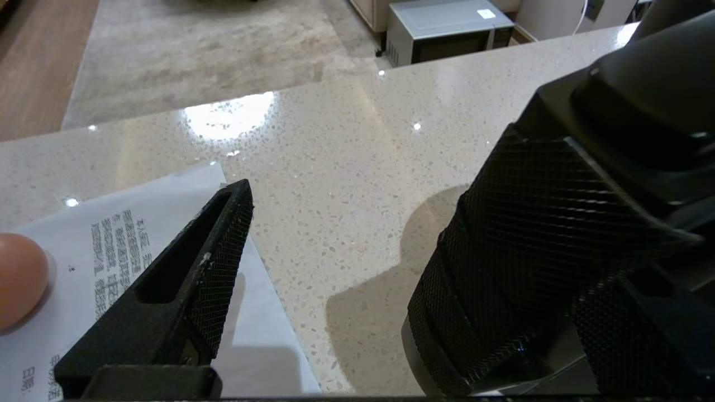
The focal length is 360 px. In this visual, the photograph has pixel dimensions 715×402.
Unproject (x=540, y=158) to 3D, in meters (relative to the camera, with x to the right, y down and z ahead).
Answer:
(0.036, -0.009, 0.070)

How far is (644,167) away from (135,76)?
2.379m

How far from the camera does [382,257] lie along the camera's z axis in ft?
0.802

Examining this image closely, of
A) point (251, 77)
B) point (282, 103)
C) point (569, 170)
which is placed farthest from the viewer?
point (251, 77)

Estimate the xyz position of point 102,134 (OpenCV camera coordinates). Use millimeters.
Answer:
(-233, -64, 325)

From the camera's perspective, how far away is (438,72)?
0.386 meters

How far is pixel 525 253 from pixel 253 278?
0.628ft

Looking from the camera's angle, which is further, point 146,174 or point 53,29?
point 53,29

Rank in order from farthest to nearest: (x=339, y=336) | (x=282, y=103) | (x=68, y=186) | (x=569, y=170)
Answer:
(x=282, y=103)
(x=68, y=186)
(x=339, y=336)
(x=569, y=170)

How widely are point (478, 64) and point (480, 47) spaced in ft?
4.980

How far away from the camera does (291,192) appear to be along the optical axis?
281 mm

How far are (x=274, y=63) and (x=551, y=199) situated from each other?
216.6cm

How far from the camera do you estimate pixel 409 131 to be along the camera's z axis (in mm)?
325

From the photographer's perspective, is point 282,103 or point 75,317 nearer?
point 75,317

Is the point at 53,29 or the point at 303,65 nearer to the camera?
the point at 303,65

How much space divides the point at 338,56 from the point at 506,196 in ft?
7.098

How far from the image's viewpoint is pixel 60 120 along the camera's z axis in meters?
1.733

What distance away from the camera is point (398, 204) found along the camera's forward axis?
27.2 centimetres

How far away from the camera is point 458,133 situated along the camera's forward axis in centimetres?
32.3

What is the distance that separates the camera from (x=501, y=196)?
0.080 m

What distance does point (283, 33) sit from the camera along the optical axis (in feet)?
7.291

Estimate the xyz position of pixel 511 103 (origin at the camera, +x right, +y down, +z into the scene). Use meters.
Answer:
(0.149, -0.099, 0.347)

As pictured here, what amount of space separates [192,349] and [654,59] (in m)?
0.106
